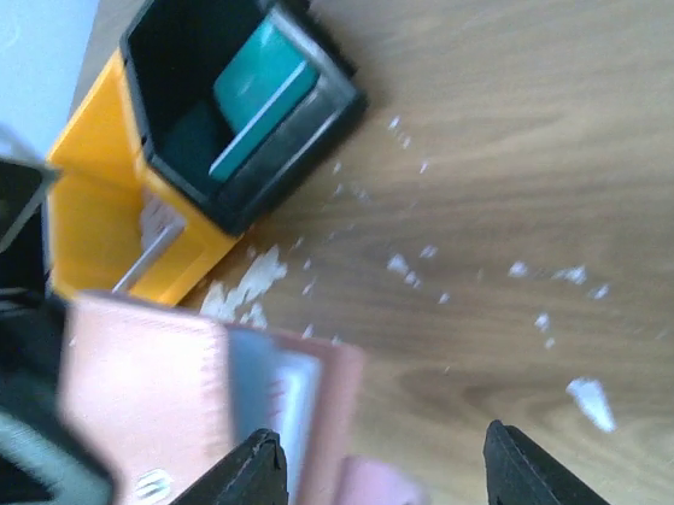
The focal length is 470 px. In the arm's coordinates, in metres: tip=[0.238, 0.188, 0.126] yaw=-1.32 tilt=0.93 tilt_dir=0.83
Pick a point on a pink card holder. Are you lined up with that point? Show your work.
Pink card holder: at (142, 392)
Where the gripper would land, going straight down: (560, 437)
Gap right in the image ≈ -0.070 m
Gap up in the image ≈ 0.014 m
Image right, in the arm's axes = (cos(yaw), sin(yaw)) = (cos(-1.32), sin(-1.32)) = (0.248, -0.969)
Image up, in the arm's axes = (-sin(yaw), cos(yaw)) = (0.969, 0.248)
Move = gap right * image right + gap up * image up = -0.070 * (0.248, -0.969) + 0.014 * (0.969, 0.248) = (-0.004, 0.071) m
Target = tip + move = (0.238, 0.188) + (-0.004, 0.071) = (0.234, 0.259) m
Length of the move = sqrt((-0.004)^2 + 0.071^2) = 0.071 m
Lined up (within 0.02 m)? 0.071 >= 0.02, so no
